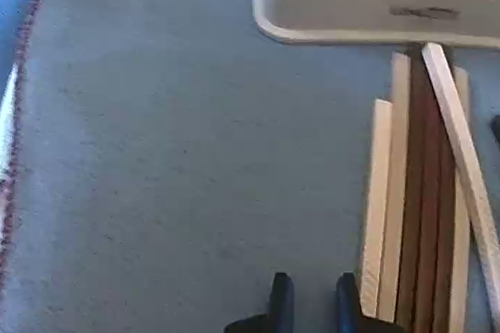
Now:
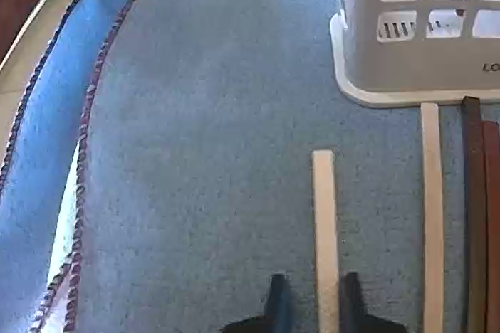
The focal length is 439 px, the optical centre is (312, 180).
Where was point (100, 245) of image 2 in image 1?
[34, 161]
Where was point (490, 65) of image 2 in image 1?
[398, 9]
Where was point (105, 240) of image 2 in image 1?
[38, 157]
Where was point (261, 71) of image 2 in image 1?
[186, 8]
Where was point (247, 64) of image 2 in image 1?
[173, 2]
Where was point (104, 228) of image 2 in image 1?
[38, 145]
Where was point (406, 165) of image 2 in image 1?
[317, 92]
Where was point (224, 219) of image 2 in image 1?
[150, 136]
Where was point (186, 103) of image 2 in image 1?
[115, 35]
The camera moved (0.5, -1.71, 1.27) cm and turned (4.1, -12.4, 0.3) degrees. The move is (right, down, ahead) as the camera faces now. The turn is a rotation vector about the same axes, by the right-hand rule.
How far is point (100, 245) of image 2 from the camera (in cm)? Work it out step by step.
In image 1: (34, 161)
Lens distortion: too large to triangulate
Depth by eye ≈ 12.8 cm
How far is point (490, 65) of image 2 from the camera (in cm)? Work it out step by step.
In image 1: (398, 9)
Lens distortion: too large to triangulate
Depth by eye ≈ 15.6 cm
